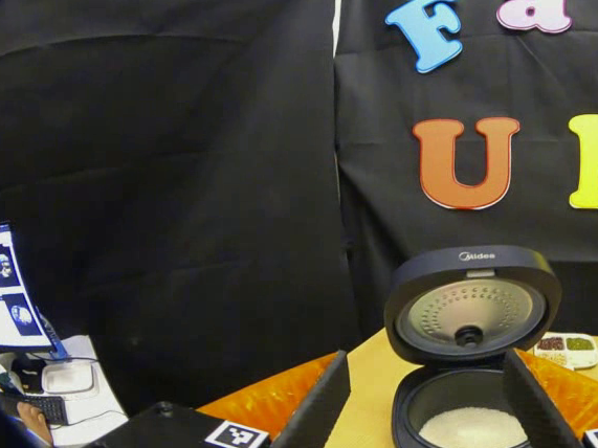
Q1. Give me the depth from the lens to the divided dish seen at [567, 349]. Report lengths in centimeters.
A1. In camera coordinates, the divided dish seen at [567, 349] has a depth of 48.9 centimeters.

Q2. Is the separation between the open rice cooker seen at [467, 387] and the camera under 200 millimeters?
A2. No.

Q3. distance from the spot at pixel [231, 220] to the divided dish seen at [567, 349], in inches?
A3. The spot at pixel [231, 220] and the divided dish seen at [567, 349] are 36.1 inches apart.

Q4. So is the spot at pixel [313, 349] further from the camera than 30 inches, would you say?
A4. Yes.

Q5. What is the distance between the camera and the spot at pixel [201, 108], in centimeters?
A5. The depth of the spot at pixel [201, 108] is 85.4 centimeters.

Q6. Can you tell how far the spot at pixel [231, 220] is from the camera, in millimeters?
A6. The camera is separated from the spot at pixel [231, 220] by 946 millimeters.

